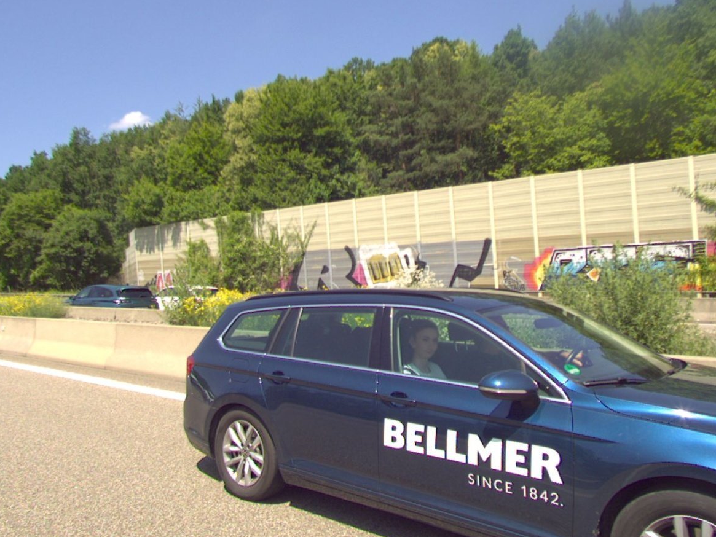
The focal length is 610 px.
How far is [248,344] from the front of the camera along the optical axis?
523 centimetres

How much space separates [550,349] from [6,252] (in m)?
80.0

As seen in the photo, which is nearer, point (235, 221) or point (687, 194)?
point (687, 194)

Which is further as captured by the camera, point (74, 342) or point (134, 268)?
point (134, 268)

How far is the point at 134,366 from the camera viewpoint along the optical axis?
33.3 feet

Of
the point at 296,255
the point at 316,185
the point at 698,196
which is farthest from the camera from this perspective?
the point at 316,185

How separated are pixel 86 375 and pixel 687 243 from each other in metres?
21.4

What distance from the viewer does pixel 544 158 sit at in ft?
129

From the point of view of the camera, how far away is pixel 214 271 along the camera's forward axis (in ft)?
136

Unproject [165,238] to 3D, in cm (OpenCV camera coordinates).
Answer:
(-1457, -220, 4581)

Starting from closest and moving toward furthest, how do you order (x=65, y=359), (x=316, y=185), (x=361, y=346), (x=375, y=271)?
(x=361, y=346), (x=65, y=359), (x=375, y=271), (x=316, y=185)

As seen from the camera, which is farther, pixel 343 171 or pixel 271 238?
pixel 343 171

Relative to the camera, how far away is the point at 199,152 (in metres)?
45.9

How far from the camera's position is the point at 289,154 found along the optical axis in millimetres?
39246

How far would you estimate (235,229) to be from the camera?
130 ft

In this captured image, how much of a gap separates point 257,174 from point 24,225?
44.1 m

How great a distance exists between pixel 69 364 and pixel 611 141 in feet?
105

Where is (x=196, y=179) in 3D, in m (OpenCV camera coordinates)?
(-12.25, -6.54, 45.98)

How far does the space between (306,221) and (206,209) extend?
10.4m

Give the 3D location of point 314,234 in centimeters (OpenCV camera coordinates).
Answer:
(-253, -189, 3511)

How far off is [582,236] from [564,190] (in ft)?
6.68

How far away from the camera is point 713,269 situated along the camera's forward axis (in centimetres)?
2263

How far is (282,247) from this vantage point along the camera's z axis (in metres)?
36.8
